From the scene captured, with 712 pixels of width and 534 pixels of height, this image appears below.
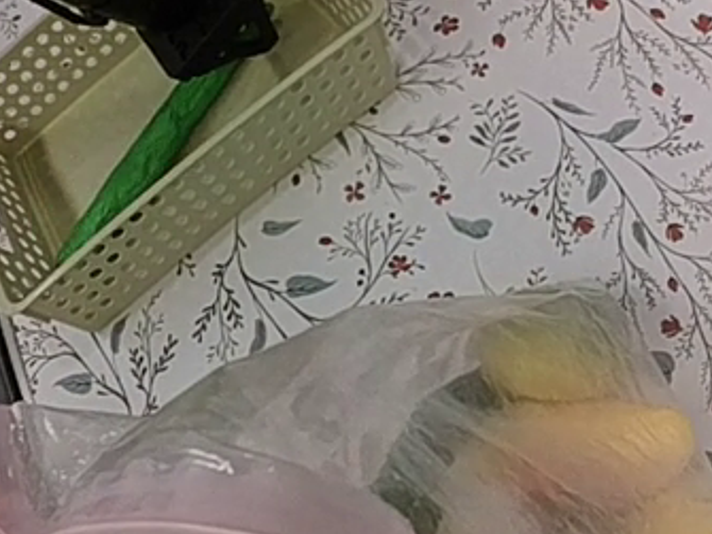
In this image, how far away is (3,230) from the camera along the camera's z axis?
1.491 ft

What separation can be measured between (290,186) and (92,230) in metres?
0.137

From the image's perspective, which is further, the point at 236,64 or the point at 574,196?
the point at 236,64

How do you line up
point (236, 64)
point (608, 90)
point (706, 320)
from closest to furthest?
point (706, 320)
point (608, 90)
point (236, 64)

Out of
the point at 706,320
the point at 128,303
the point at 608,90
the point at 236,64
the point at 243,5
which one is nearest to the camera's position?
the point at 706,320

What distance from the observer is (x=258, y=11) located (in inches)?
17.00

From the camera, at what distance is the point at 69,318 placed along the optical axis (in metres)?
0.432

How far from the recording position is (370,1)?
40.1 centimetres

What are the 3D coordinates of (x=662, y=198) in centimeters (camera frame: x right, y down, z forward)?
(17.7, -3.9, 39.3)

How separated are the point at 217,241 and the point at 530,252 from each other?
199 mm

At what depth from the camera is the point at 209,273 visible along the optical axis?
461mm

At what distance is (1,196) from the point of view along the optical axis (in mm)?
475

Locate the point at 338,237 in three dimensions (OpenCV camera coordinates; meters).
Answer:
(-0.010, -0.018, 0.443)

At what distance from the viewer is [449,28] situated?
1.556ft

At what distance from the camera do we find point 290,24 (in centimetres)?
50.9

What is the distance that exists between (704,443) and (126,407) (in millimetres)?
345

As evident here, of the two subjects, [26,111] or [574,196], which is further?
[26,111]

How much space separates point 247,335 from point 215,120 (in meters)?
0.160

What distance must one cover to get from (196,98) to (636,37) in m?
0.302

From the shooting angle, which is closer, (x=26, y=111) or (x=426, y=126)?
(x=426, y=126)

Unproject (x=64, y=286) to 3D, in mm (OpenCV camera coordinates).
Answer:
(-171, 12, 402)

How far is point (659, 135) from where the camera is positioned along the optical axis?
0.406 meters

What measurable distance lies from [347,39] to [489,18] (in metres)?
0.127
